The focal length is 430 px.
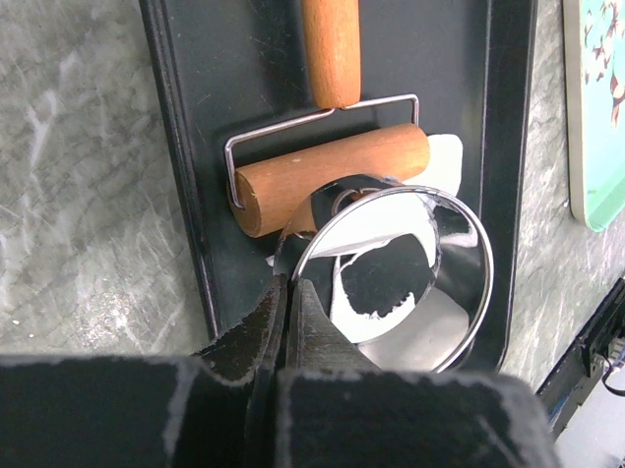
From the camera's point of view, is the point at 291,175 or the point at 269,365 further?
the point at 291,175

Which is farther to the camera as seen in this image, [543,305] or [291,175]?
[543,305]

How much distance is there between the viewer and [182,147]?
15.3 cm

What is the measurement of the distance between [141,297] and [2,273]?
5.1 cm

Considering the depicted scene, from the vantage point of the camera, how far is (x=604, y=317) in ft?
1.75

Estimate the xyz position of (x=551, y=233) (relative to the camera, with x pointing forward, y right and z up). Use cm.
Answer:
(40.2, 22.8, 0.0)

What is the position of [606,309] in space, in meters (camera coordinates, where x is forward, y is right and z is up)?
(0.538, 0.377, -0.097)

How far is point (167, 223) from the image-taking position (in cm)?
18.1

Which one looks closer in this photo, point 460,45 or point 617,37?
point 460,45

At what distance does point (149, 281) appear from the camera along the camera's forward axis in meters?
0.18

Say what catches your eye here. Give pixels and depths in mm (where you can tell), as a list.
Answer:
- shiny metal ring cutter (463, 230)
- dough (444, 161): 274 mm

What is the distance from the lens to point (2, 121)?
0.14 metres

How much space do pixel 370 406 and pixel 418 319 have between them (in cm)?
14.7

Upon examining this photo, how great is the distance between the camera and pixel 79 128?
0.505 ft

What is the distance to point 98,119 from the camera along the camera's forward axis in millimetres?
157

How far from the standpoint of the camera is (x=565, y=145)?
1.236 feet

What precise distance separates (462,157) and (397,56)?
91mm

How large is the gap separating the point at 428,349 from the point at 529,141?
0.809ft
